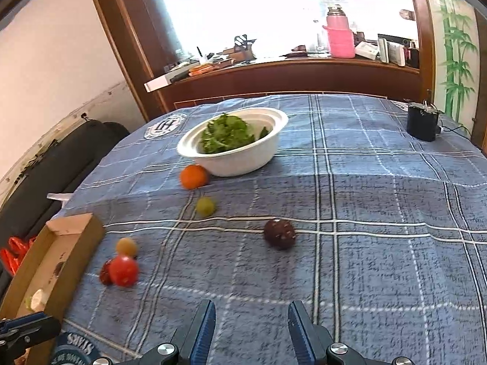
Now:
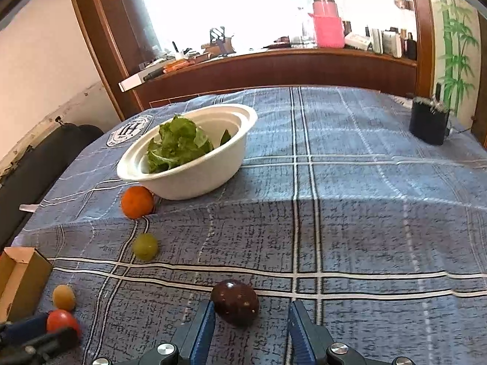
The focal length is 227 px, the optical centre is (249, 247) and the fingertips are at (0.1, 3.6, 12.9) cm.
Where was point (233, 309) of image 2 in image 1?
[280, 234]
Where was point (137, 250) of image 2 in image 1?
[201, 208]
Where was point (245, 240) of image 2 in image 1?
[282, 201]
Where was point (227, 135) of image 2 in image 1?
[265, 130]
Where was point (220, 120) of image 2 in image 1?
[255, 119]
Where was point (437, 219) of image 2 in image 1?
[419, 189]
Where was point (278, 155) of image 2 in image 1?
[302, 147]
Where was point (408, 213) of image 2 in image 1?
[397, 185]
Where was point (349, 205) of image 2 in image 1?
[354, 179]
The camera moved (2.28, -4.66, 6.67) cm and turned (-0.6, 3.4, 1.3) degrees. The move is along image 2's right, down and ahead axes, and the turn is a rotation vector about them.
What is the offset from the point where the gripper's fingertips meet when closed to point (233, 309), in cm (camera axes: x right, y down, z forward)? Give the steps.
In image 1: (280, 234)
Lens distortion: small
With the camera's turn undone = (280, 234) rotated by (0.6, -3.4, -1.3) degrees = (266, 231)
Parallax in y = 231 - 309 = -78 px
Pixels from centre = 231 - 247 = -16 px
Depth = (focal length * move down - pixels from centre * move ahead) / parallax = (227 * (-4.66) - (-16) * 6.67) / (-78) = (-1057.82 - (-106.72)) / (-78) = -951.1 / (-78) = 12.2 cm
Right of the camera = (x - centre x) * depth / focal length = (233 - 249) * 12.2 / 227 = -0.9 cm
Down from the camera = (y - centre y) * depth / focal length = (309 - 247) * 12.2 / 227 = 3.3 cm
From the fingertips = (right, down, depth) - fingertips = (-0.9, 3.3, 12.2) - (0.1, 3.6, 12.9) = (-1.0, -0.3, -0.7) cm
Between the fingers? yes
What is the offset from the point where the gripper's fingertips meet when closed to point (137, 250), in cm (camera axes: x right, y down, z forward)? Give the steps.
In image 1: (201, 208)
Lens distortion: too large to triangulate
Depth by eye ≈ 17.1 cm
Right of the camera ≈ -9.2 cm
Down from the camera ≈ 0.3 cm
From the fingertips = (right, down, depth) - fingertips = (-9.2, 0.3, 17.1) - (0.1, 3.6, 12.9) = (-9.3, -3.3, 4.2) cm
Between the fingers? no
